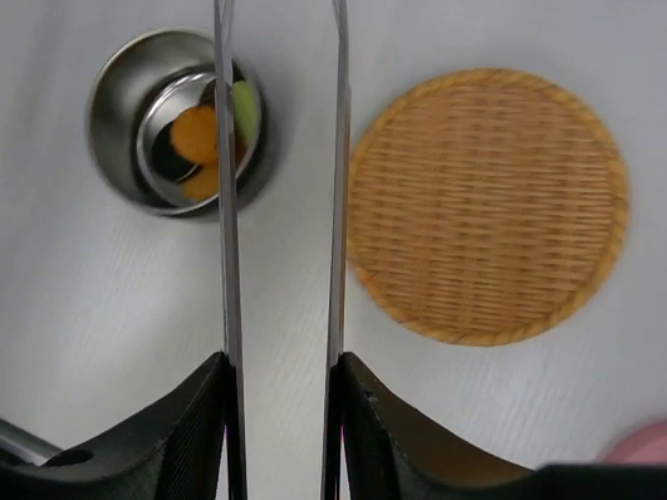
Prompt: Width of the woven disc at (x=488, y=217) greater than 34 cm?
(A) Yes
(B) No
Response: (B) No

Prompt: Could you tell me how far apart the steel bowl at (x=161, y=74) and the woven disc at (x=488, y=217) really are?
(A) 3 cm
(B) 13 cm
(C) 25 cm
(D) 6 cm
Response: (C) 25 cm

